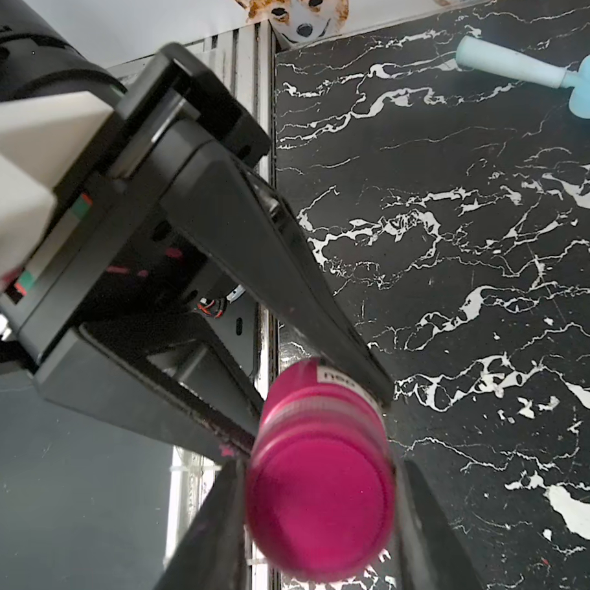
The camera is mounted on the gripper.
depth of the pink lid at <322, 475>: 8.5 centimeters
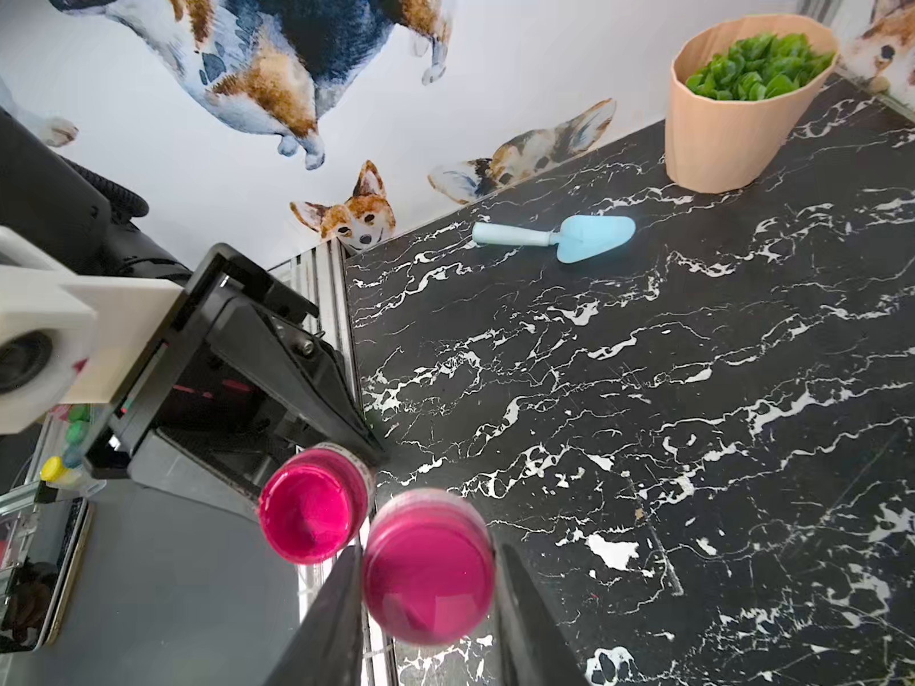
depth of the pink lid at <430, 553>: 8.6 centimeters
